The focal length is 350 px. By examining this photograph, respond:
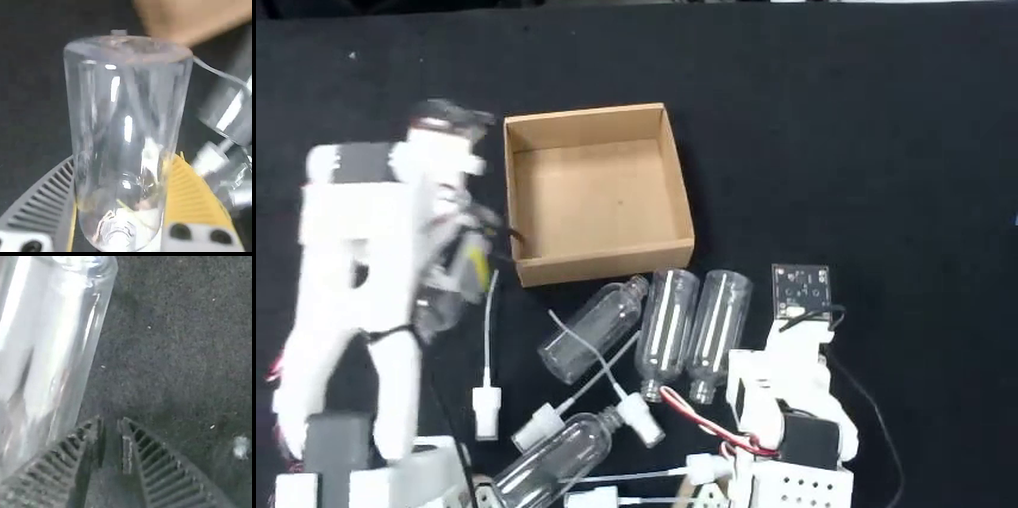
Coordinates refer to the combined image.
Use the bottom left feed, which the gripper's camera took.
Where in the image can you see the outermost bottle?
(21, 346)

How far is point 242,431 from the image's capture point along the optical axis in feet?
0.449

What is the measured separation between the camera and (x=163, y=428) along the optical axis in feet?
0.455

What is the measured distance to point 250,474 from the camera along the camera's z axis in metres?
0.136

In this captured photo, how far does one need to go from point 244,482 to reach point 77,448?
0.067 meters

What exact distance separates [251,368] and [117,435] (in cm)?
6.0

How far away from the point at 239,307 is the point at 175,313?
0.085ft

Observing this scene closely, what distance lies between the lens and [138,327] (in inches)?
5.56

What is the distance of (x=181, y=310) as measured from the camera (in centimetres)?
14.1

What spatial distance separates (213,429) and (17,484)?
2.97 inches

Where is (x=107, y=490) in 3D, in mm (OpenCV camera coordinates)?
(-7, 43, 139)

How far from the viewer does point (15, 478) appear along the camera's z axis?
0.102m

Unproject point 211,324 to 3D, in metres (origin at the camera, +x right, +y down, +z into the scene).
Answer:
(0.034, -0.023, 0.140)

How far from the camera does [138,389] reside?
0.458 ft

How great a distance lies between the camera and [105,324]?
14.2 centimetres
